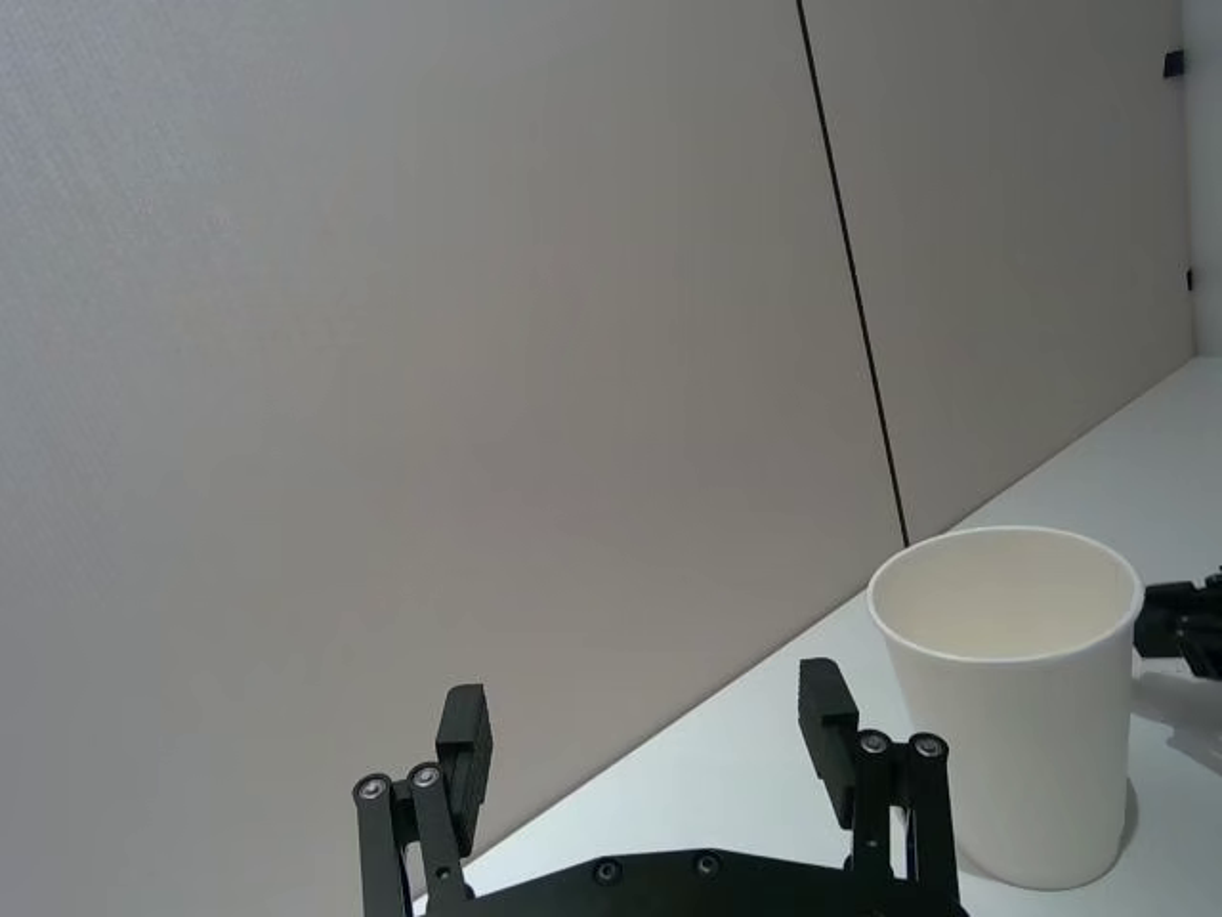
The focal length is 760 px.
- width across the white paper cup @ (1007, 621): 7 centimetres
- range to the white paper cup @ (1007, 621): 30 centimetres
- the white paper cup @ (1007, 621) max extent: 13 centimetres
